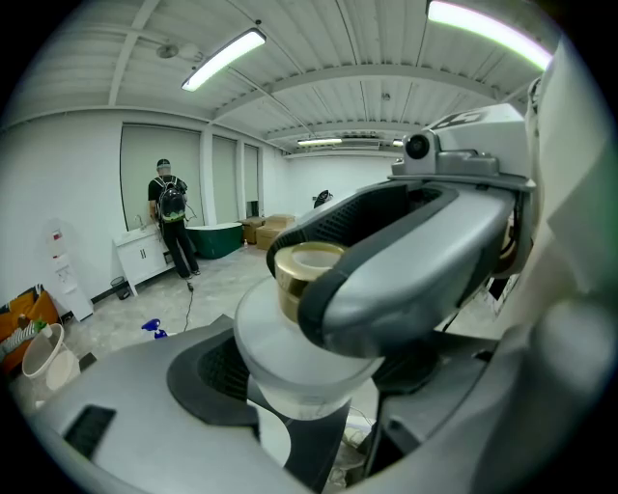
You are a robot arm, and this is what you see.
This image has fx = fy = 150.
[request] Estimate depth: the spot at (199, 209). I need it in metres. A rough figure will do.
[reply] approx. 2.8 meters
[request] Who is nearer to the camera, the spot at (289, 184) or the spot at (182, 233)?
[reply] the spot at (182, 233)
[request] I need the actual distance from the spot at (182, 233) to the spot at (328, 176), not the on-screen one. I need it in metres. A rough figure will do.
[reply] approx. 4.6 meters
[request] Which would the camera see as farther away: the spot at (245, 145) or the spot at (291, 178)?
[reply] the spot at (291, 178)
[request] What is the Euclidean distance between the spot at (199, 209) and the spot at (289, 184)? I need it in metres. A rough figure will do.
[reply] approx. 3.6 meters
[request] Where along the depth axis is the spot at (279, 205), counting from the camera? I need it in metres. A rough figure will do.
[reply] approx. 5.2 meters
[request] From this vantage point, how far off is the spot at (328, 176)? I need it in metres. A rough figure will do.
[reply] approx. 4.8 meters
[request] Checking: how far is the spot at (291, 178) from the spot at (245, 145)? I need it in metres. A rough figure will do.
[reply] approx. 2.2 meters
